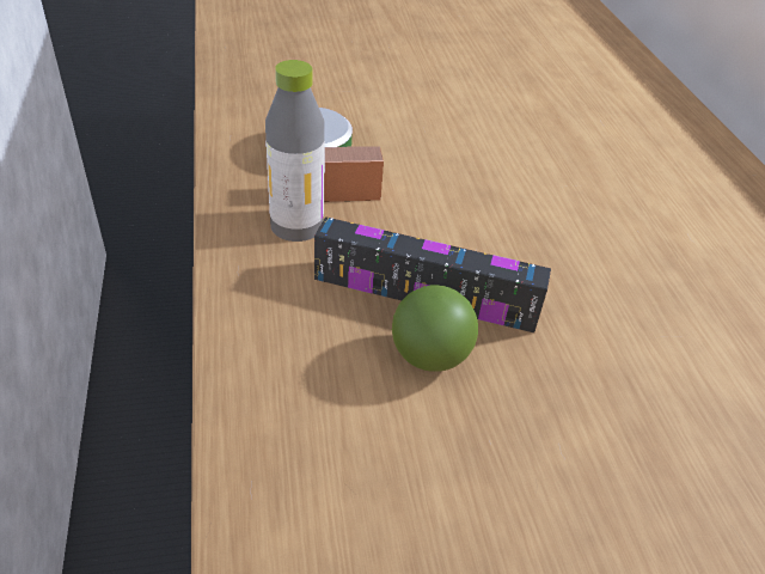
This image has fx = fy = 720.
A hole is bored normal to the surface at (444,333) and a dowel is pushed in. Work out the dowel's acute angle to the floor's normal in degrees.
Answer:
50
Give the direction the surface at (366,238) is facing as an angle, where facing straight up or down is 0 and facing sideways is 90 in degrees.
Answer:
0
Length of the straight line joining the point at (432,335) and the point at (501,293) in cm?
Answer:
9.3
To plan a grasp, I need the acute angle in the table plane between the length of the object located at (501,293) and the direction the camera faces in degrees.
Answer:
78
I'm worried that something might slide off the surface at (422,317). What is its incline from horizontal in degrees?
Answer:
37
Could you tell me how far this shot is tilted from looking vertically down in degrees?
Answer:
47
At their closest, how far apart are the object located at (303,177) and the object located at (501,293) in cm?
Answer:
3.3
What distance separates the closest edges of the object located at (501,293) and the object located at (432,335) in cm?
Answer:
2.1
